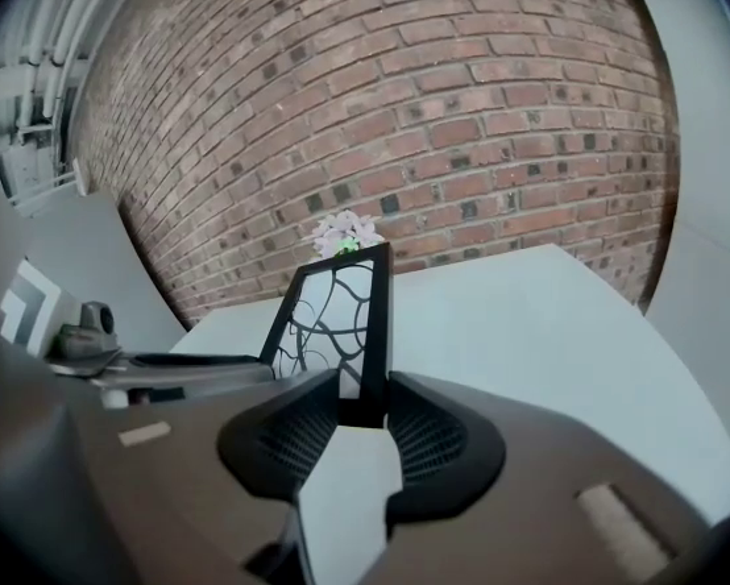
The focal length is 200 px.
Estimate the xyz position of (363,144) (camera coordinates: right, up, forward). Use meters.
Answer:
(-0.004, 0.313, 0.355)

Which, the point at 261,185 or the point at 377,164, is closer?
the point at 377,164

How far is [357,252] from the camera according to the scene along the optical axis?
7.04 inches

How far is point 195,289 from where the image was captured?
28.92 inches

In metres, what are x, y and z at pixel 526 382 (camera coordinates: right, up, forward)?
(0.185, -0.108, 0.185)

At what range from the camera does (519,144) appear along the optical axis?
28.8cm

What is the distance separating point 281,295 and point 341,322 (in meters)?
0.565

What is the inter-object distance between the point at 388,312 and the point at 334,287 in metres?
0.053

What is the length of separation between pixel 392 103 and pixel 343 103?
10.2 centimetres

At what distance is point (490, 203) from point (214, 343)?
0.825 m

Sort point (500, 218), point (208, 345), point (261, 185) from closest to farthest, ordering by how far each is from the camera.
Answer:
point (500, 218) < point (261, 185) < point (208, 345)

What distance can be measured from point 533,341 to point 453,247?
0.962ft

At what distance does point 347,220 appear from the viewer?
1.212 feet

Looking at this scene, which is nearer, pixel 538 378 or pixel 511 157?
pixel 538 378

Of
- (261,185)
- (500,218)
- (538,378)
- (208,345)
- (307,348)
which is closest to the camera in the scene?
(307,348)

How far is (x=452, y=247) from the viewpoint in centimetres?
45.2

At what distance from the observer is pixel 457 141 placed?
1.045ft

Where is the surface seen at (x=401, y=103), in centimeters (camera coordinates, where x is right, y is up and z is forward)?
(7.4, 37.5, 29.4)

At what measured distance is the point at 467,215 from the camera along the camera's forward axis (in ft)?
1.321

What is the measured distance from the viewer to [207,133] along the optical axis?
364mm

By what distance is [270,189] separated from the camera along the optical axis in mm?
442

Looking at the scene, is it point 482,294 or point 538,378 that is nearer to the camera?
point 538,378

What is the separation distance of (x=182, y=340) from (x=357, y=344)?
840mm
